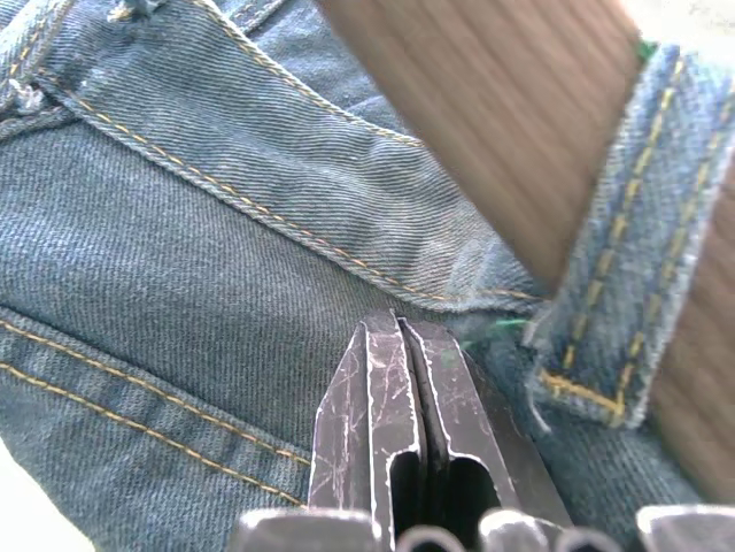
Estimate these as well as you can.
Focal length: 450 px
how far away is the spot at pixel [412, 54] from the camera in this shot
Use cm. 7.2 centimeters
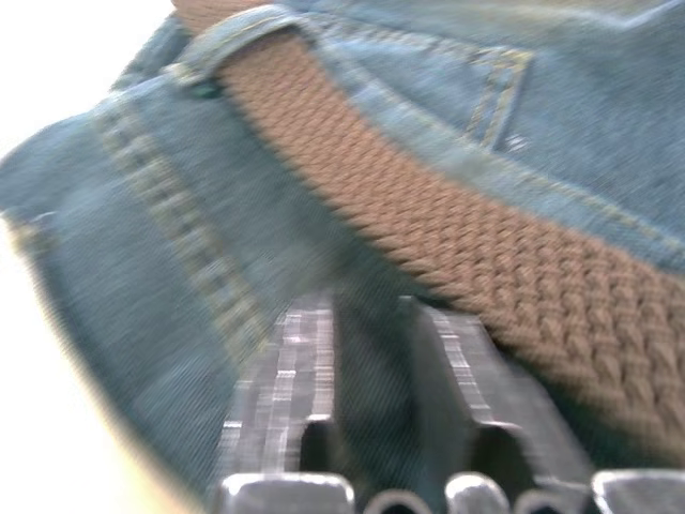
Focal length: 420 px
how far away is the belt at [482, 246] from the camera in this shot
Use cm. 9.3 centimeters
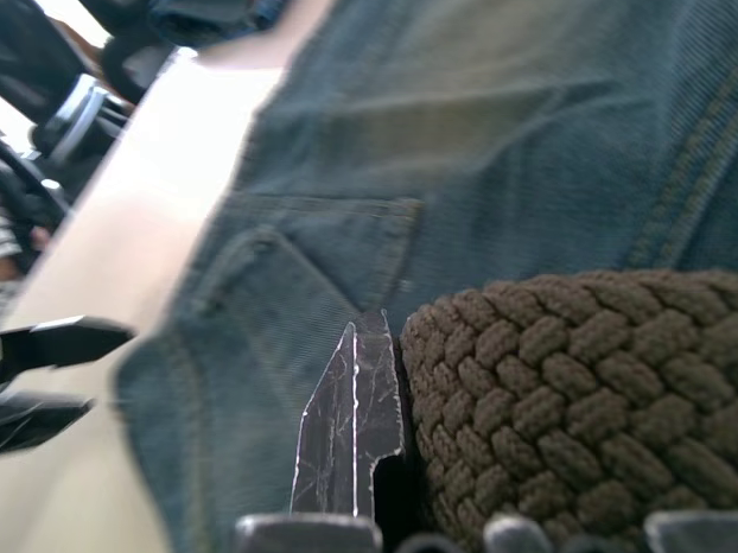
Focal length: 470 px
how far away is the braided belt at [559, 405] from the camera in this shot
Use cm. 5.9 centimeters
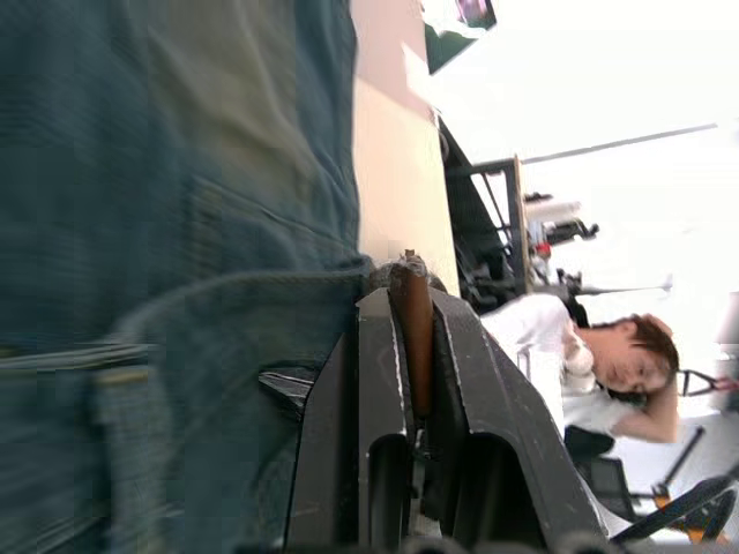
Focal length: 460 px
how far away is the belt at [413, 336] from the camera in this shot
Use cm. 7.5 centimeters
